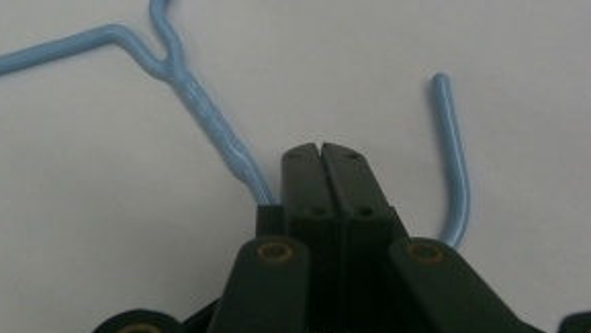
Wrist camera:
<question>Find the depth of the spot at pixel (279, 172). [centimeters] Format: JSON</question>
<answer>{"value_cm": 11.5}</answer>
<question>Camera distance of the spot at pixel (536, 7) (centimeters)? Format: JSON</question>
<answer>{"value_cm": 12.5}</answer>
<question>How far into the scene is the spot at pixel (78, 74), counting from the camera (centimeters)? Format: JSON</question>
<answer>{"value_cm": 12.1}</answer>
<question>How much distance lies between the spot at pixel (25, 301) and the spot at pixel (481, 127), point to point (centimeters)? Format: JSON</question>
<answer>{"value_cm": 12.5}</answer>
<question>how far apart the spot at pixel (279, 172) and the spot at pixel (563, 45)
[centimeters] Format: JSON</question>
<answer>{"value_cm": 8.5}</answer>
